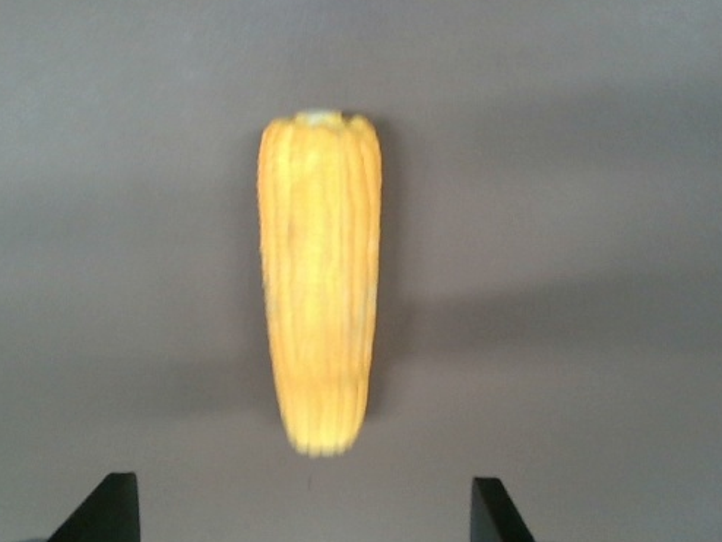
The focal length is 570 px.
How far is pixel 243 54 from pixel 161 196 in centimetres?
7.6

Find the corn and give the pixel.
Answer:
(319, 298)

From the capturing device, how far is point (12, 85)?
25.5 cm

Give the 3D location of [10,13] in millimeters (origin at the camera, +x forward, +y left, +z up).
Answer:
(246, 154, 113)

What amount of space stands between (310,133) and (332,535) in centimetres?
23.4

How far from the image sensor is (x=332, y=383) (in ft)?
0.806

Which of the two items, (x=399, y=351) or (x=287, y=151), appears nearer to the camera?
(x=287, y=151)

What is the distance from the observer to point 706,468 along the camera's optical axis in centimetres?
29.7

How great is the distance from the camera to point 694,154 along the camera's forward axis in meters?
0.248

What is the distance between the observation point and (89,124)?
25.9cm

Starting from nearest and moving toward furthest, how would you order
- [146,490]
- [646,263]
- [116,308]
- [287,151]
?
[287,151]
[646,263]
[116,308]
[146,490]

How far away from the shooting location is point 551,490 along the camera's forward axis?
0.306 metres

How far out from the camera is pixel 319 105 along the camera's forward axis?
25.0 centimetres

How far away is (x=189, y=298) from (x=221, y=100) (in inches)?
3.88

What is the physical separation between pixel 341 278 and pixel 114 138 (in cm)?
12.9

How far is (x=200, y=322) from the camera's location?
11.29 inches

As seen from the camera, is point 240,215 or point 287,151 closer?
point 287,151

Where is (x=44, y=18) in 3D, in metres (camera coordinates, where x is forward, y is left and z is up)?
(0.245, 0.139, 0.111)
